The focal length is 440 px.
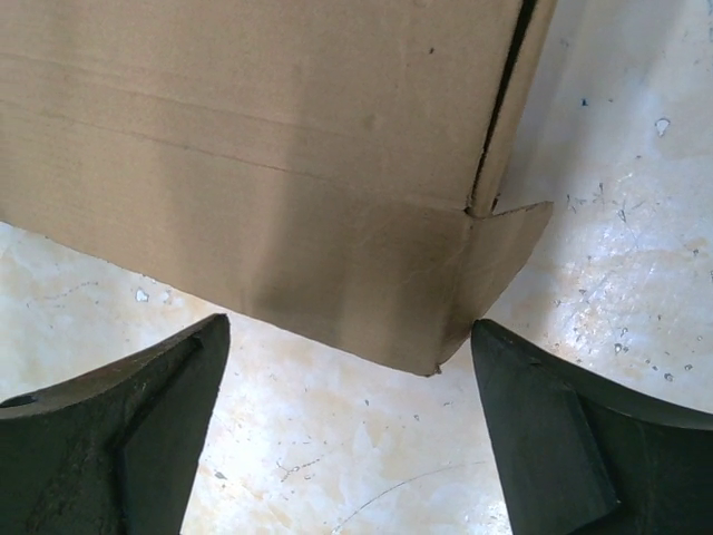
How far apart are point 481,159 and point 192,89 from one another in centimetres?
8.4

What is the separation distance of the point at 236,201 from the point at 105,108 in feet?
0.18

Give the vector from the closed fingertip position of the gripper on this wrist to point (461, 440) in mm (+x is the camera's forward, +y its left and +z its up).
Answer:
(55, -53, -59)

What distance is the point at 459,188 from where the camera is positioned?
0.364 feet

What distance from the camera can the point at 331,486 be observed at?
236 millimetres

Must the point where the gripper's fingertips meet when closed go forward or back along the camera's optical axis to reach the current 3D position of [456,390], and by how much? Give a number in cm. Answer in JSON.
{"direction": "forward", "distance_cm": 4.9}

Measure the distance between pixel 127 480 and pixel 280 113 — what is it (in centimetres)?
9.4

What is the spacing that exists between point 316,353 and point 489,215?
0.13 metres

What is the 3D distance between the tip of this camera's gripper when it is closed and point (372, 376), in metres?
0.07

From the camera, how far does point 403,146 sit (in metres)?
0.11

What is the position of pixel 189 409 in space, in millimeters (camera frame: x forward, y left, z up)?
(114, 44, -36)

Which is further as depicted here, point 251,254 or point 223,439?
point 223,439

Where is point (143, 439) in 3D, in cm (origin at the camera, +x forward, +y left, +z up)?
(8.8, 4.4, -3.4)

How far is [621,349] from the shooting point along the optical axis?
17.1 cm

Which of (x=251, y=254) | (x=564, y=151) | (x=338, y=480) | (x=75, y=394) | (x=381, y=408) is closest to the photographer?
(x=75, y=394)

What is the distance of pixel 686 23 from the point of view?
0.14m

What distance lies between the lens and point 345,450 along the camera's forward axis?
0.745 feet

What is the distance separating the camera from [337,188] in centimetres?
12.0

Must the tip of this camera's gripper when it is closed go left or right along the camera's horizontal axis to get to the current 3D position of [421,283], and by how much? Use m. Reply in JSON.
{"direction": "right", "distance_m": 0.022}

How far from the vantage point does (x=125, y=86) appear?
0.13 meters

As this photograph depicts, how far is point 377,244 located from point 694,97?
11.9 cm

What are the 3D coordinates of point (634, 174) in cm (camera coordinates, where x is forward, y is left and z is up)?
(15.4, -9.9, 3.4)

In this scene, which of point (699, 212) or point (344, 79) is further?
point (699, 212)

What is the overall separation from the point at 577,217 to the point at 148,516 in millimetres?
163

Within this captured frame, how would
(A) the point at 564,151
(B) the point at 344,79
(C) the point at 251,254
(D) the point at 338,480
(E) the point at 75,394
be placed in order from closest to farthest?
1. (E) the point at 75,394
2. (B) the point at 344,79
3. (C) the point at 251,254
4. (A) the point at 564,151
5. (D) the point at 338,480

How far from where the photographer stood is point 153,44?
12.5cm

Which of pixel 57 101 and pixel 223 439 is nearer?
pixel 57 101
